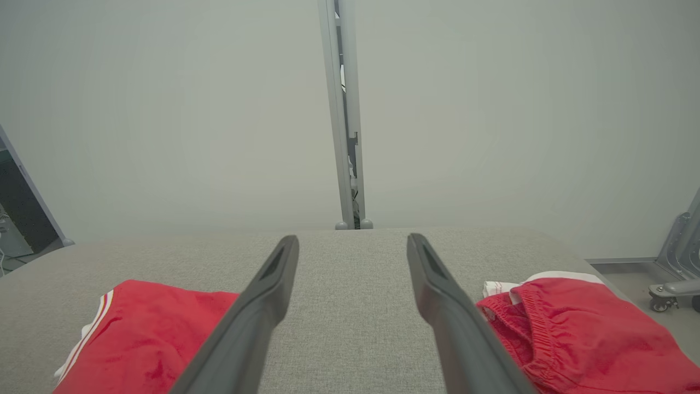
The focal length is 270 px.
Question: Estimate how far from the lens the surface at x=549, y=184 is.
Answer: 0.734 meters

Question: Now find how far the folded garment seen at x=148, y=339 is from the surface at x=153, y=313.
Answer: 0.049 meters

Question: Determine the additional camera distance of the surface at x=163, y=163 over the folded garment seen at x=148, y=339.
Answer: 0.508 meters

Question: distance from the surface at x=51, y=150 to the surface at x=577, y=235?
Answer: 1.599 meters

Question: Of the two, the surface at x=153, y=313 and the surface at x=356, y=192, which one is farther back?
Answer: the surface at x=356, y=192

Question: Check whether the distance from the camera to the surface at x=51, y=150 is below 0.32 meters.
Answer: nope

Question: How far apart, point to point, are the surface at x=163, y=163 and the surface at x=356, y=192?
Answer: 0.565 meters

